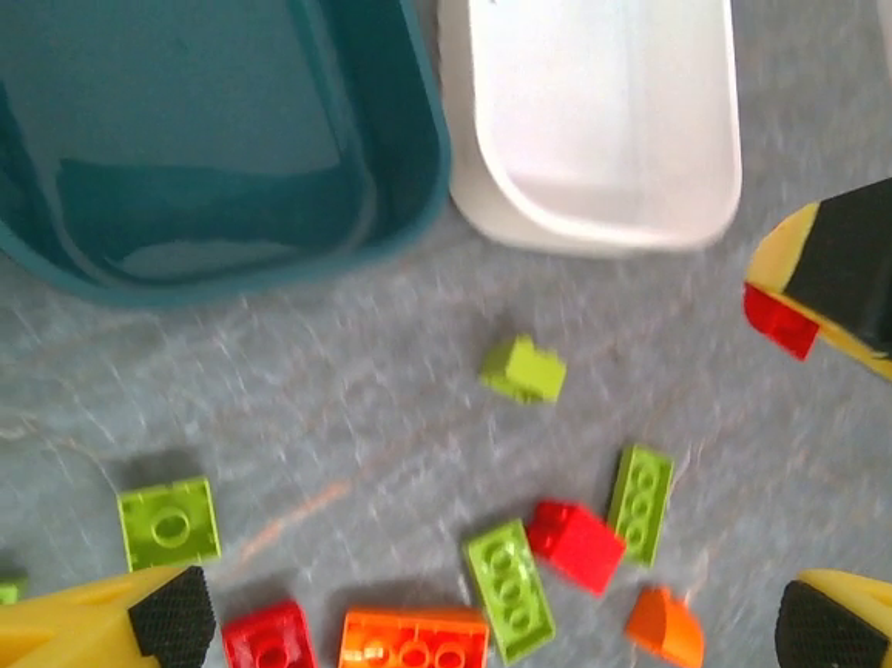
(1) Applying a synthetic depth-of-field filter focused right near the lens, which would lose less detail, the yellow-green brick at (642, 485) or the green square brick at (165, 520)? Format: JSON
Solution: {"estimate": "the green square brick"}
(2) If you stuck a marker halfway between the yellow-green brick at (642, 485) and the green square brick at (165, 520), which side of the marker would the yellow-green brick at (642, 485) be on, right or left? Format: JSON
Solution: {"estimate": "right"}
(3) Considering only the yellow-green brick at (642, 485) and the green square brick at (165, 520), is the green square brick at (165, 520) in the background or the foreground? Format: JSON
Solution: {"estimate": "the foreground"}
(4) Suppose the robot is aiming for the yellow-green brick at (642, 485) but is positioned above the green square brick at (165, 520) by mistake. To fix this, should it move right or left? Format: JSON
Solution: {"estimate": "right"}
